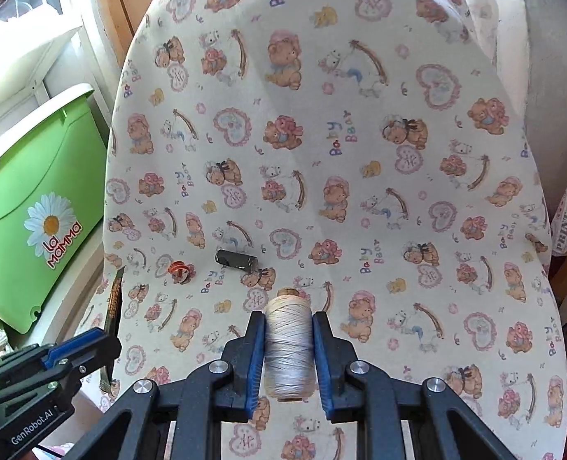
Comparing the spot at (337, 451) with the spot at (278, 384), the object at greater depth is the spot at (337, 451).
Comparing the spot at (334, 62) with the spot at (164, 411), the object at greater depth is the spot at (334, 62).
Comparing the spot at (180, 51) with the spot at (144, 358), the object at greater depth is the spot at (144, 358).
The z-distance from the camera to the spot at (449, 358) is 14 cm.
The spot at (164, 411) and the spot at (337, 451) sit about 13 cm from each other.
